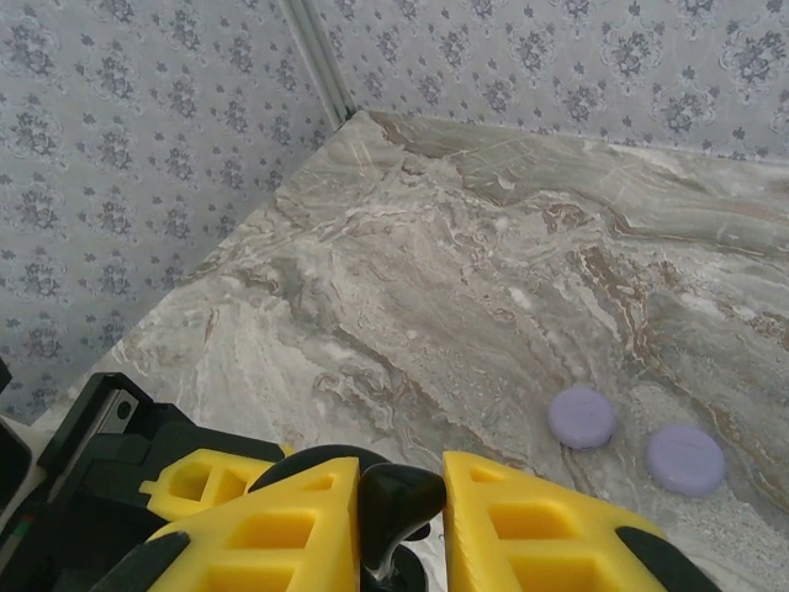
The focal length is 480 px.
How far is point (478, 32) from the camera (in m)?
0.605
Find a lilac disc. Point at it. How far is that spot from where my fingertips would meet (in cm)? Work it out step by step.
Where the fingertips would meet: pixel (402, 478), depth ≈ 9.4 cm
Lilac disc: pixel (686, 461), depth ≈ 33.0 cm
Forward = object depth - fingertip depth = 33.0 - 9.4 = 23.6 cm
Right of the fingertips ≈ 19.9 cm
Down from the fingertips ≈ 8.0 cm
Straight-line distance = sqrt(forward^2 + right^2 + down^2) = sqrt(23.6^2 + 19.9^2 + 8.0^2) = 31.9 cm
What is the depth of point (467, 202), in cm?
59.2
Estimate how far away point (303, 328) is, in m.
0.540
